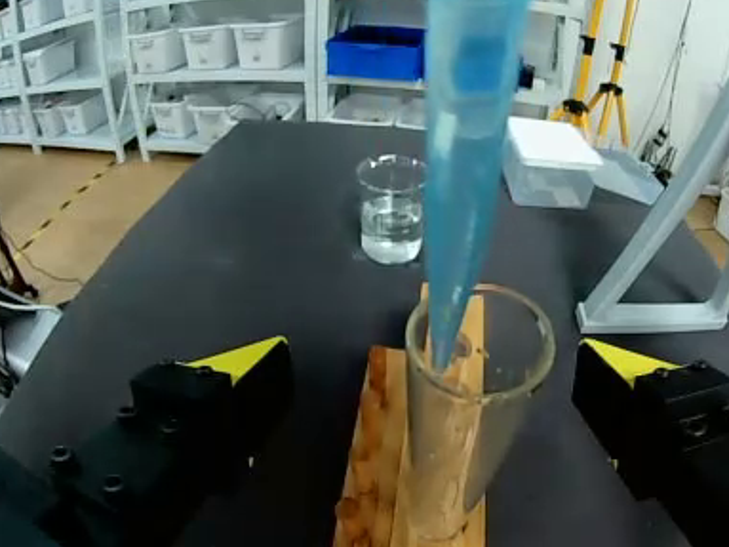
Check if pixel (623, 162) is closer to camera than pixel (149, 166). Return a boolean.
True
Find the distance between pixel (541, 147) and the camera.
42.2 centimetres
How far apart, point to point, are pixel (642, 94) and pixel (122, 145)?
339.0 centimetres
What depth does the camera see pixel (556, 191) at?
42.5 centimetres
